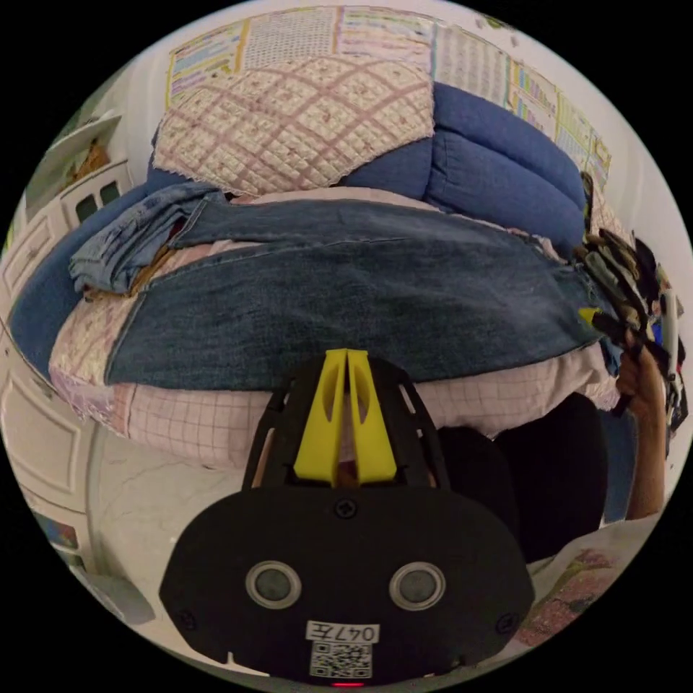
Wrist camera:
From the spot at (442, 229), how far is the spot at (486, 195)?
(A) 39.8 cm (B) 60.1 cm

(A)

Is the camera more than 46 cm away from the spot at (488, 340)?
(A) No (B) Yes

(A)

Say the depth of the spot at (207, 224).
(A) 19.1 cm (B) 39.0 cm

(B)

Which is nearer to the camera, would you say: the spot at (460, 338) or the spot at (227, 246)?
(A) the spot at (460, 338) (B) the spot at (227, 246)

(A)

Which is the more distant of the spot at (170, 359) and the spot at (442, 229)?
(A) the spot at (442, 229) (B) the spot at (170, 359)

(A)

